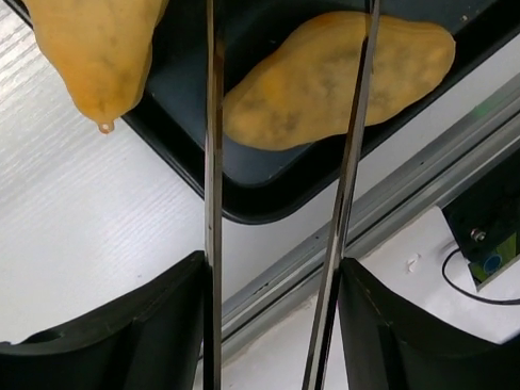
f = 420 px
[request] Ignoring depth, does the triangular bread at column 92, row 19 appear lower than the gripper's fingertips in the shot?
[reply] No.
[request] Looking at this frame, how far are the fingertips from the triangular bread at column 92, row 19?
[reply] The gap is 0.113 m.
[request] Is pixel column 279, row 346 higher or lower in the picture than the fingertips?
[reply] In the picture, pixel column 279, row 346 appears lower than the fingertips.
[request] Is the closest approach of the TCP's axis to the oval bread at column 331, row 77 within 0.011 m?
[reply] no
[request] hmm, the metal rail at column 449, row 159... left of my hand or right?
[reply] Right!
